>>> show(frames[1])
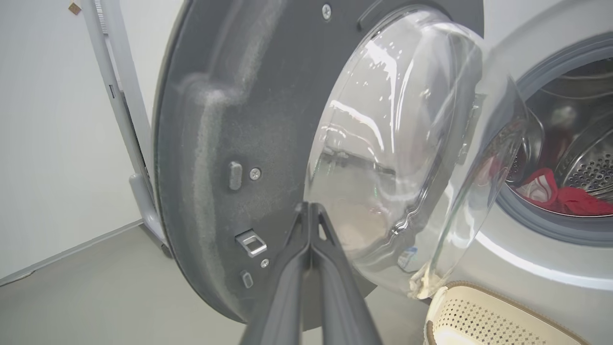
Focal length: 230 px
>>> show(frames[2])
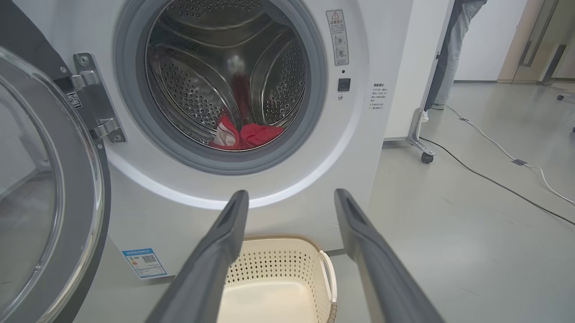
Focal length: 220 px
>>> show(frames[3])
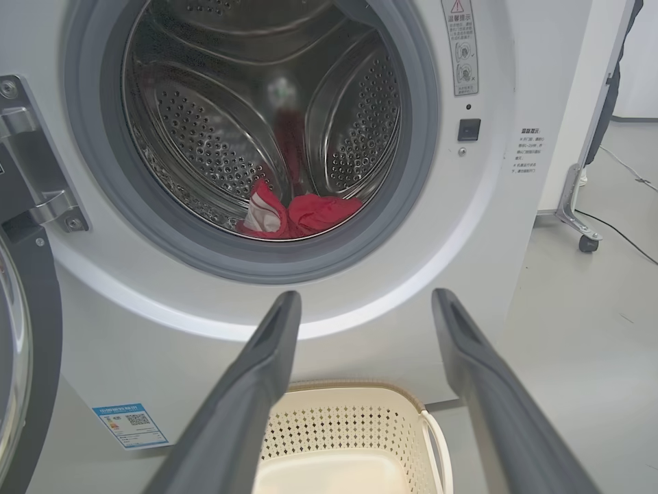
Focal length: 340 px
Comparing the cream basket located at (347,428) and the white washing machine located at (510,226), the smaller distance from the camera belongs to the white washing machine.
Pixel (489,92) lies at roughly 27 cm from the camera.
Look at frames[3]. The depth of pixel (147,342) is 37 cm.
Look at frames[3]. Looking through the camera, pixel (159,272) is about 35 cm away.
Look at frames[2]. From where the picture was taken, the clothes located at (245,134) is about 46 cm away.
